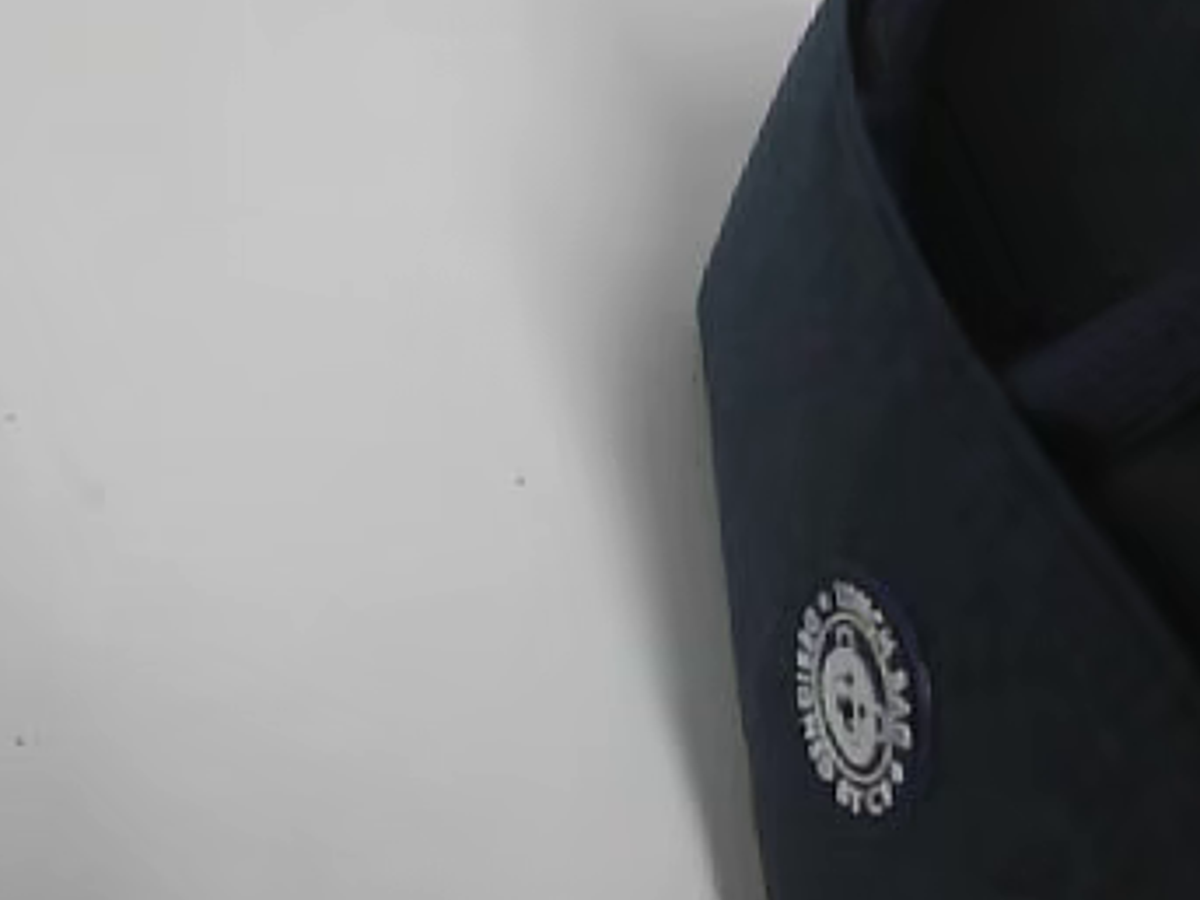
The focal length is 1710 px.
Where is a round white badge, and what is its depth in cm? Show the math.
Position in the image: (851, 695)
Edges: (855, 583), (855, 814)
Size in the image = 814 - 583 = 231 px
True size ≈ 3.6 cm
Depth = focal length · true size / size in the image = 1710 · 3.6 / 231 = 26.6 cm
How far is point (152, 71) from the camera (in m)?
0.393
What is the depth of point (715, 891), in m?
0.321
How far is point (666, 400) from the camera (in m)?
0.366
